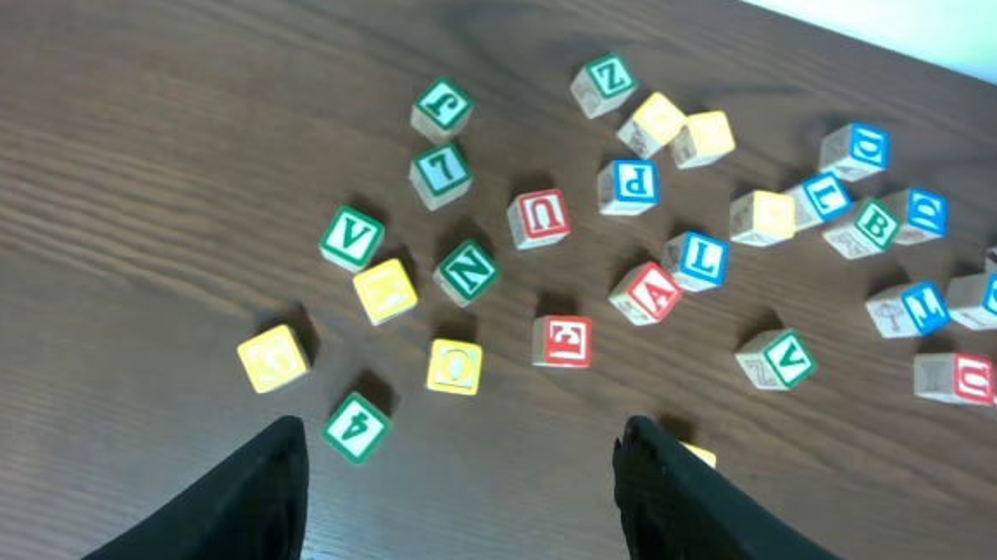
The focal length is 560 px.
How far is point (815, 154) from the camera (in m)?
0.44
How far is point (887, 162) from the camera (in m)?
0.41
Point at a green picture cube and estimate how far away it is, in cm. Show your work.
Pixel: (440, 174)
Edge pixels: (426, 151), (454, 199)
Size in pixels = sqrt((454 - 426)**2 + (199 - 151)**2) = 56 px
Real size ~ 3.5 cm
Depth = focal length * real size / size in pixels = 560 * 3.5 / 56 = 35.0 cm
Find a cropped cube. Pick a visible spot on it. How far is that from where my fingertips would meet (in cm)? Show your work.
Where the fingertips would meet: at (452, 448), depth ~ 9.5 cm
Cropped cube: at (651, 128), depth ~ 38.7 cm
Forward = object depth - fingertip depth = 38.7 - 9.5 = 29.2 cm
Right of the fingertips ~ 13.5 cm
Down from the fingertips ~ -11.8 cm
Straight-line distance = sqrt(forward**2 + right**2 + down**2) = sqrt(29.2**2 + 13.5**2 + (-11.8)**2) = 34.3 cm
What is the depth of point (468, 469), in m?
0.35
